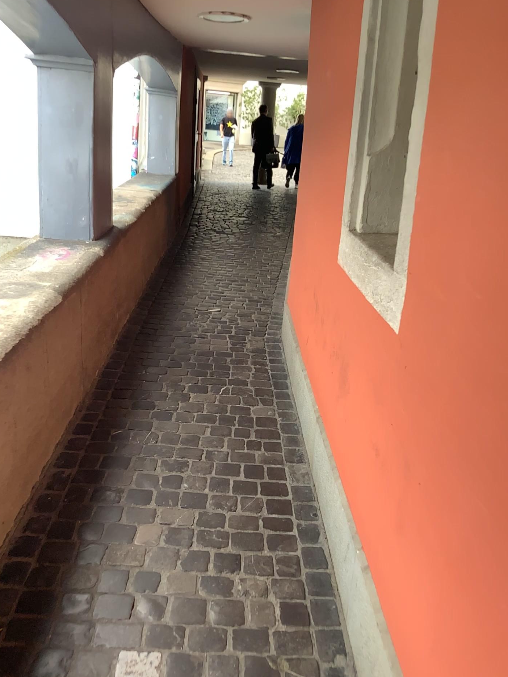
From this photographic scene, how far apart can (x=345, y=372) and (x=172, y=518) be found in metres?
0.77

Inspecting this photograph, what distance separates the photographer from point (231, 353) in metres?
3.32

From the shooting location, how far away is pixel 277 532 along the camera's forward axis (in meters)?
1.94

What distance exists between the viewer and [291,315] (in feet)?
10.5

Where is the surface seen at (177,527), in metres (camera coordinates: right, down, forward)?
(-0.25, 0.62, 1.93)

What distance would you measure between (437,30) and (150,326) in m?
2.73

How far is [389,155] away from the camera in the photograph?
1886 mm

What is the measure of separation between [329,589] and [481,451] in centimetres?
101

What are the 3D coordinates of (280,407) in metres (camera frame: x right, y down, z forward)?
(0.13, 0.33, 2.75)

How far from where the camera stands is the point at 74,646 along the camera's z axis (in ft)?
4.88

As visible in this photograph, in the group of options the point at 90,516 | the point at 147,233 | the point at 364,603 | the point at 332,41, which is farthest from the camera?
the point at 147,233

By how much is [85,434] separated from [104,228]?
1.21 m

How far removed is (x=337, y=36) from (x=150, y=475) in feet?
5.91

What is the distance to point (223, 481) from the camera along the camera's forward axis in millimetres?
2181

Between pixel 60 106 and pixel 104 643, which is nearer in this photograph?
pixel 104 643

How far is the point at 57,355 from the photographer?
2134 mm

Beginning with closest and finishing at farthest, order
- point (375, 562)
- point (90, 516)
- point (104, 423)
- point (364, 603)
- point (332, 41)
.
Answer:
point (375, 562)
point (364, 603)
point (90, 516)
point (332, 41)
point (104, 423)

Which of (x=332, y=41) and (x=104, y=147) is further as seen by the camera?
(x=104, y=147)

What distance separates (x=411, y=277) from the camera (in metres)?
1.32

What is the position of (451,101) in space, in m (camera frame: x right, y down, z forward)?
(0.37, -0.44, 1.08)

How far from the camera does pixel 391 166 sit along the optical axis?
1878 mm

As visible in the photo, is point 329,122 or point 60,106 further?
point 60,106

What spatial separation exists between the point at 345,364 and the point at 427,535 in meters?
0.87
